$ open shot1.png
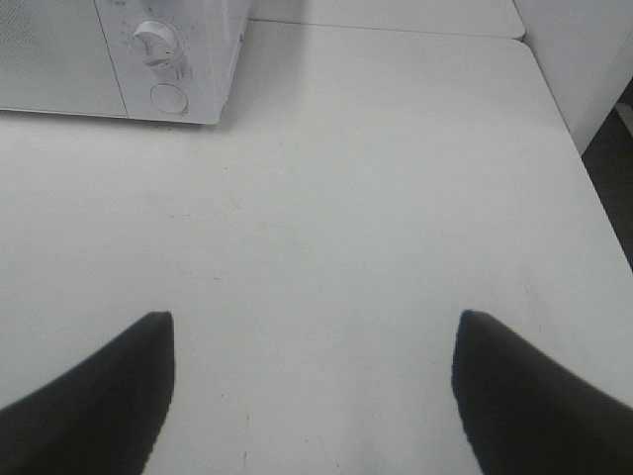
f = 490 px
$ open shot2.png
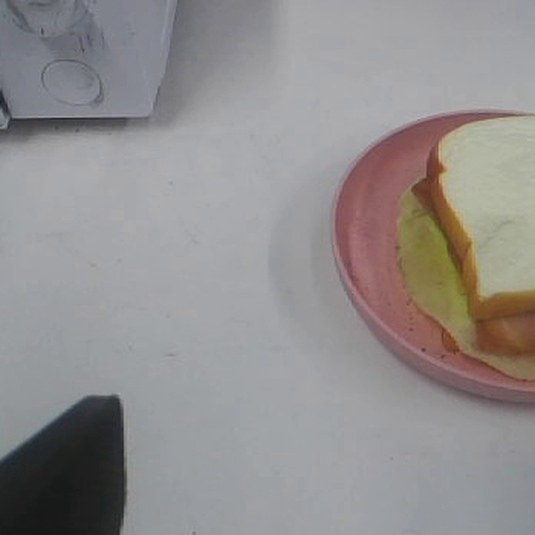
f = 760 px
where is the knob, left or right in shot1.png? left
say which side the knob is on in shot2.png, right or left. left
